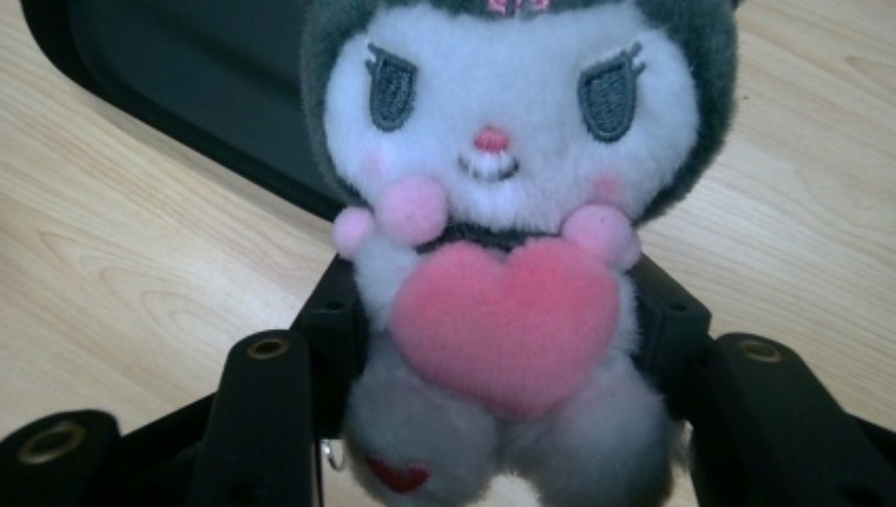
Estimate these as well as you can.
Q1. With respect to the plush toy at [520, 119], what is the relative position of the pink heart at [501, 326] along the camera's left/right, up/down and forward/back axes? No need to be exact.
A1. Left 0 centimeters, down 3 centimeters, back 0 centimeters

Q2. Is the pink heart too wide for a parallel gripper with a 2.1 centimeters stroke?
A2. Yes

